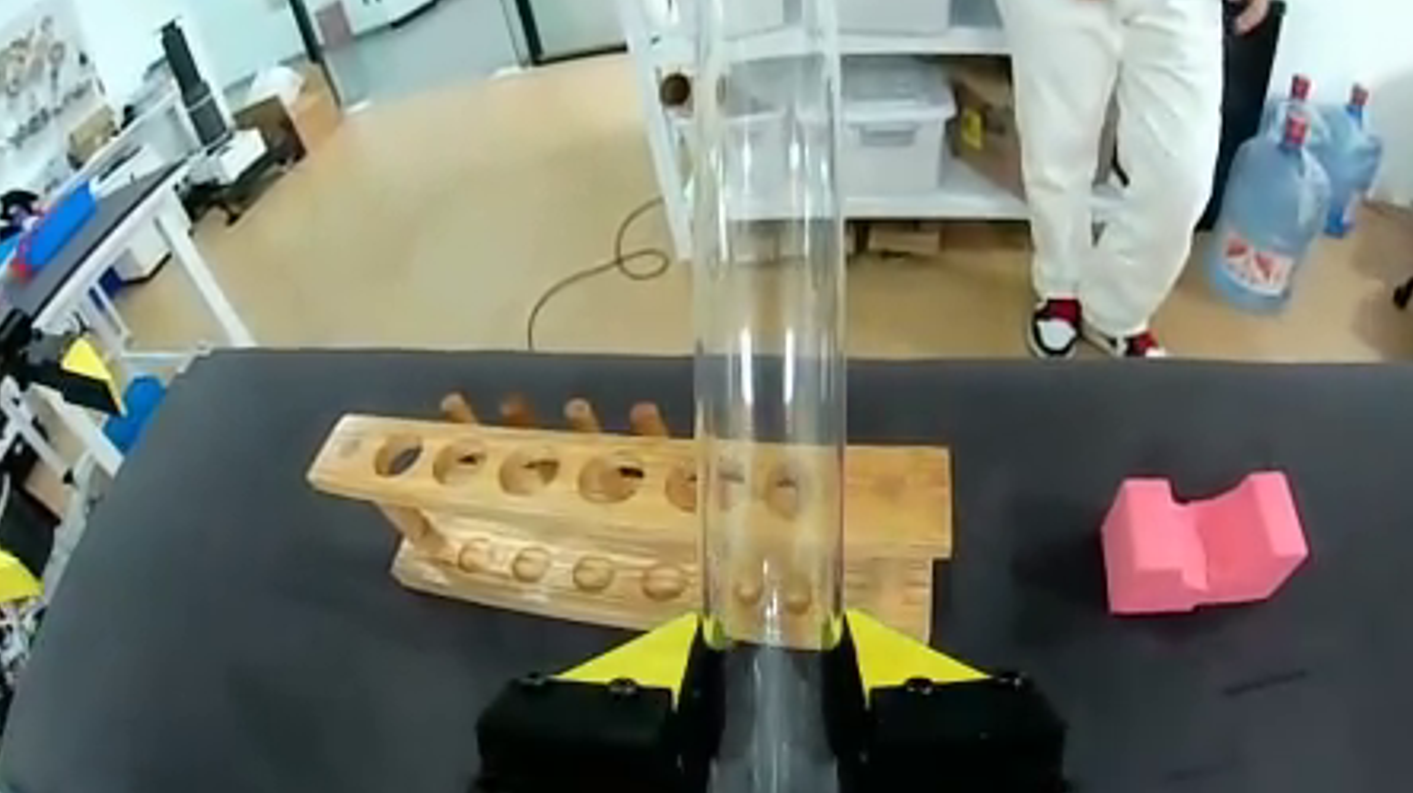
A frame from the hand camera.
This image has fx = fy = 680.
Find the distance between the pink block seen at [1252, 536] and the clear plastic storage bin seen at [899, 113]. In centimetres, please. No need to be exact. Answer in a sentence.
Taking depth into account, the pink block seen at [1252, 536] and the clear plastic storage bin seen at [899, 113] are 130 centimeters apart.
